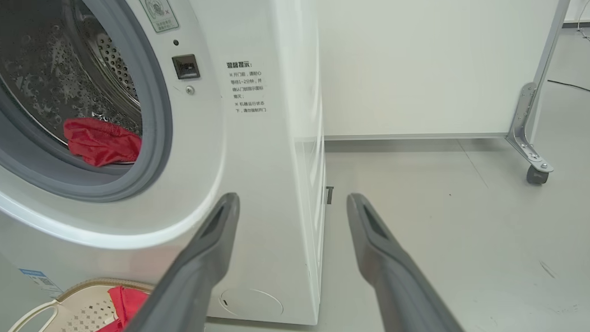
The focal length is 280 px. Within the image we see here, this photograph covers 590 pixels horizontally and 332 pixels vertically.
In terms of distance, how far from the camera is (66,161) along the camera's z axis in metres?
0.39

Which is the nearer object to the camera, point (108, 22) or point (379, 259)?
point (379, 259)

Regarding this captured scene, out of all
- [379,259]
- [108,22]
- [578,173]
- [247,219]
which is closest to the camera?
[379,259]

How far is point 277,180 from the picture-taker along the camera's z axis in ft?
0.93

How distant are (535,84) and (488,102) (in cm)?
11.4

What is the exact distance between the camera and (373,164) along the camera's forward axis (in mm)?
895

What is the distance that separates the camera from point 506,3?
67.0 centimetres

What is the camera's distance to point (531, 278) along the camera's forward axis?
1.637ft

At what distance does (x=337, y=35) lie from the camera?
0.76 metres

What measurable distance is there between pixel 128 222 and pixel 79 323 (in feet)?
0.75

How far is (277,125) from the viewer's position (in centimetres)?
25.2

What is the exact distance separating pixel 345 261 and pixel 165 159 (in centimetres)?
43.2

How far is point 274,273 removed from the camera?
36.9cm

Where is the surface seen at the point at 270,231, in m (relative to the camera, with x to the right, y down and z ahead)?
(-0.030, 0.080, 0.325)

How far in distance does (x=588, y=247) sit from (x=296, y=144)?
68.1 cm

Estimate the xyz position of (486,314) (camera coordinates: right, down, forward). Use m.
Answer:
(0.330, 0.254, 0.448)

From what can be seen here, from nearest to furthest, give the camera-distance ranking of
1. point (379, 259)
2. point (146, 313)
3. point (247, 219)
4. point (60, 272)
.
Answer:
point (146, 313) → point (379, 259) → point (247, 219) → point (60, 272)

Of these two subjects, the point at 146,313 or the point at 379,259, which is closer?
the point at 146,313

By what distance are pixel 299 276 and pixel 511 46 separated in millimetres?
775

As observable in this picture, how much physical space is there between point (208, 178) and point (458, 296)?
1.604 feet

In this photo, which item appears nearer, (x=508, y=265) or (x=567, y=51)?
(x=508, y=265)

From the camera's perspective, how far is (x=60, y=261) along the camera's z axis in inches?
16.19

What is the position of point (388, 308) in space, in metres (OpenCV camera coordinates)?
(0.024, 0.037, 0.068)
